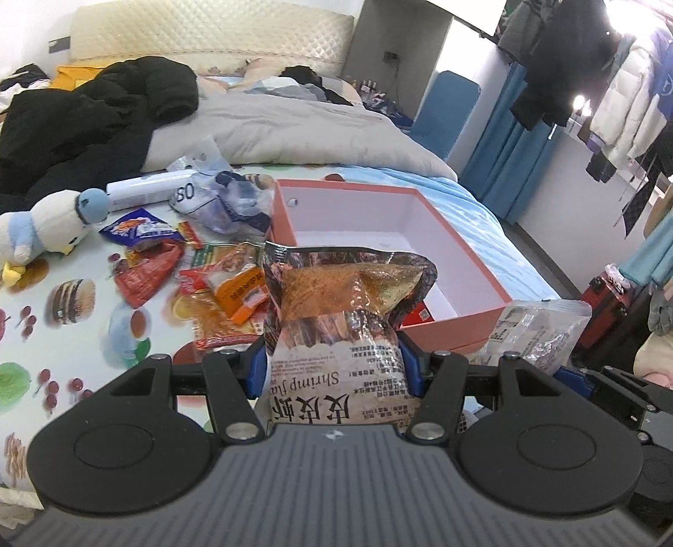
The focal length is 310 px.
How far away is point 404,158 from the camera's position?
3.141 feet

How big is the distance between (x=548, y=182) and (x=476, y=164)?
0.645 m

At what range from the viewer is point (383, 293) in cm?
15.5

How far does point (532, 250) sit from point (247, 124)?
7.375 feet

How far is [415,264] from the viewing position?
170mm

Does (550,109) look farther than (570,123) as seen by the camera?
No

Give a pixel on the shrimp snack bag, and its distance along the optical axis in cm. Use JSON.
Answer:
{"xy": [343, 324], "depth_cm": 12.7}

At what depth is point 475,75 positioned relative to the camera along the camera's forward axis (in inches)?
69.91

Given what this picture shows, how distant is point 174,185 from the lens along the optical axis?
0.569 m

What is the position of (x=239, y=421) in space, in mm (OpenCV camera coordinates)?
(-22, 36, 64)

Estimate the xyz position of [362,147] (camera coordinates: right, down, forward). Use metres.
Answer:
(0.079, -0.359, 0.911)

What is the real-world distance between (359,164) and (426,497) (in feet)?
3.077

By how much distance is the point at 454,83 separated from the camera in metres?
1.573

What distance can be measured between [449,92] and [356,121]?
0.968 m

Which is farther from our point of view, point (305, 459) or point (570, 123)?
point (570, 123)

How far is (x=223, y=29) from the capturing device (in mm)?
1375

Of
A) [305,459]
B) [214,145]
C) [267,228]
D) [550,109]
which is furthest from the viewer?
[550,109]

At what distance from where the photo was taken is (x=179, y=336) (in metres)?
0.392
